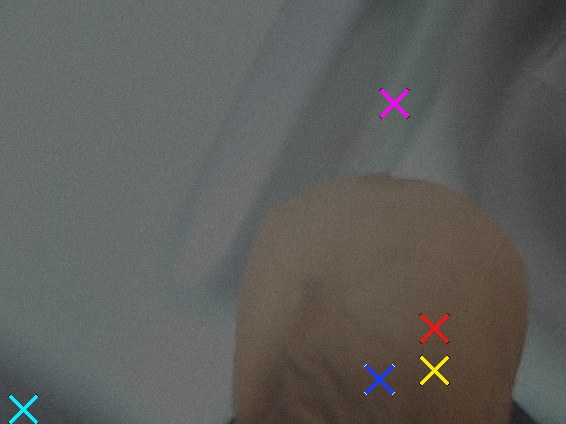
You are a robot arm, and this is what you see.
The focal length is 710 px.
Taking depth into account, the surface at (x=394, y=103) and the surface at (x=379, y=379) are 18 cm apart.
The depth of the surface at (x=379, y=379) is 8 cm.
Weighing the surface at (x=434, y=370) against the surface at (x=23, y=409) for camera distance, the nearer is the surface at (x=434, y=370).
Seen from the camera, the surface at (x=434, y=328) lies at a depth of 8 cm.
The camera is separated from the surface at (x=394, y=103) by 24 cm.
